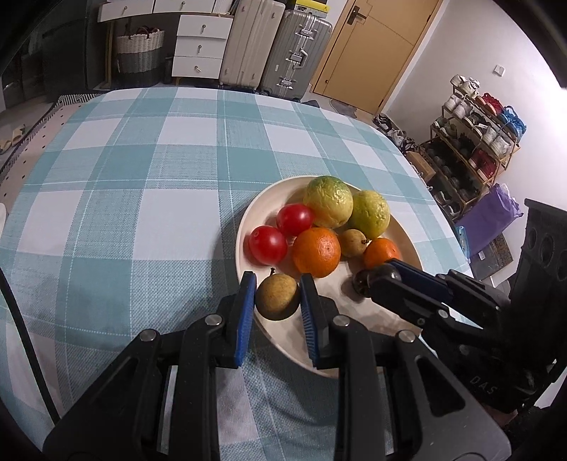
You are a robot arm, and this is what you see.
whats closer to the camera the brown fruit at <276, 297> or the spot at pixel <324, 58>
the brown fruit at <276, 297>
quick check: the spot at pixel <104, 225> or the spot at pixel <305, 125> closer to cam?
the spot at pixel <104, 225>
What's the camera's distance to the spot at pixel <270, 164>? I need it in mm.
259 millimeters
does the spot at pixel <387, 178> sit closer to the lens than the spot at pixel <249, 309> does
no
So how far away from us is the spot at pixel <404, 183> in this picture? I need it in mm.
357 millimeters
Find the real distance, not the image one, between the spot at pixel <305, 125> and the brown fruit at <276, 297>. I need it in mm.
329 millimeters
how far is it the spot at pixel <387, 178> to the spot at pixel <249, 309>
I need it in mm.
338 millimeters
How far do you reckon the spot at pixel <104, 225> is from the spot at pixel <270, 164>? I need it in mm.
197 millimeters
